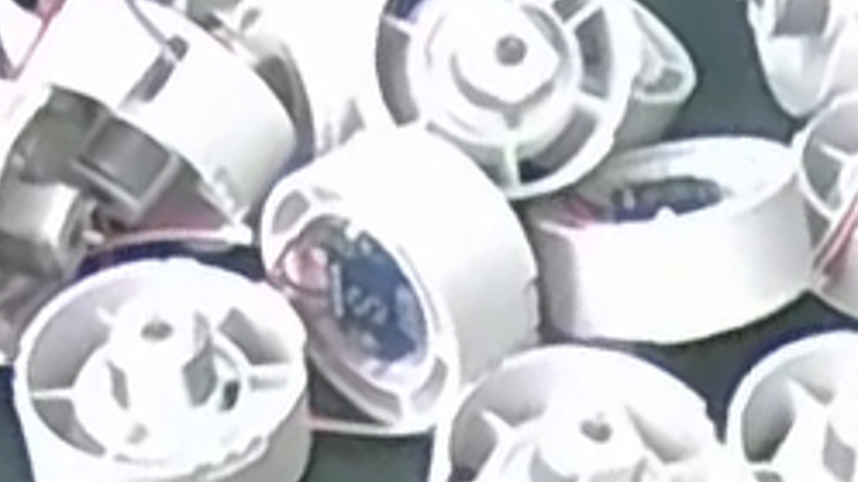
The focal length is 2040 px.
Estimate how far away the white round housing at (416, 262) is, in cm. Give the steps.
Endpoints: (328, 151), (430, 430)
Actual size ≈ 5.7 cm
Size in pixels = √((430 − 328)² + (430 − 151)²) = 297 px
Depth = focal length × actual size / size in pixels = 2040 × 5.7 / 297 = 39.2 cm
